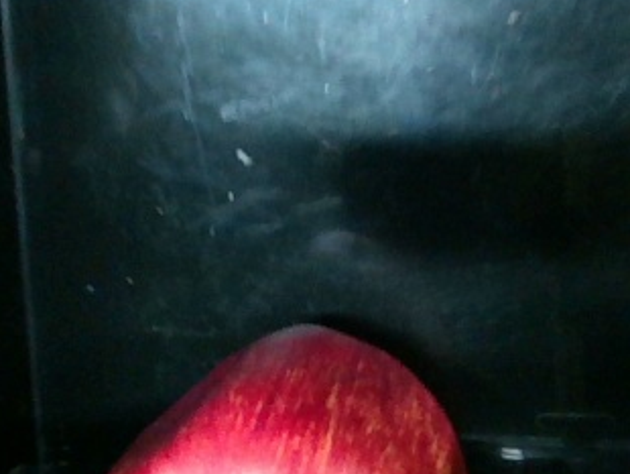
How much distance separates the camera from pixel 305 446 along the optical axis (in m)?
0.13

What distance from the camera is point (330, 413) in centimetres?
13.7

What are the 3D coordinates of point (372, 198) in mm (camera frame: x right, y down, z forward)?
(13, -9, 174)

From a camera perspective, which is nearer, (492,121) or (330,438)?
(330,438)

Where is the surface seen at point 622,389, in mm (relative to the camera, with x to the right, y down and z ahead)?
(70, 34, 177)

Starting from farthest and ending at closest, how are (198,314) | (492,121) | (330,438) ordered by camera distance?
(198,314) → (492,121) → (330,438)

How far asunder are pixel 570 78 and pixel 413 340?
0.222ft

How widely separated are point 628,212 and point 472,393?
54 millimetres

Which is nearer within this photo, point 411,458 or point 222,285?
point 411,458

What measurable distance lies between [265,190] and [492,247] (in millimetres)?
52

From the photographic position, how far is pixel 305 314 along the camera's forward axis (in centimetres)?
18.4

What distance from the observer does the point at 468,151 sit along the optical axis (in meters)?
0.17

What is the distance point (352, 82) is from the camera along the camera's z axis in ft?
0.55

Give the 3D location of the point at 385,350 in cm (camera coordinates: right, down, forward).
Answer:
(1.6, 2.6, 18.3)

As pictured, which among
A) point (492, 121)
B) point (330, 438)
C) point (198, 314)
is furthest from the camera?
point (198, 314)

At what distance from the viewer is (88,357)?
19.3cm

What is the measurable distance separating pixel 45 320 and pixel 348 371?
0.08 m

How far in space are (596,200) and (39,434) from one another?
0.14 m

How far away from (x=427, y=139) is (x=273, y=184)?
0.04 meters

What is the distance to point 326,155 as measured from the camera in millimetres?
173

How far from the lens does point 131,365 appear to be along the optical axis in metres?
0.19

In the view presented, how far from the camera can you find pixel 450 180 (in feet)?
0.56
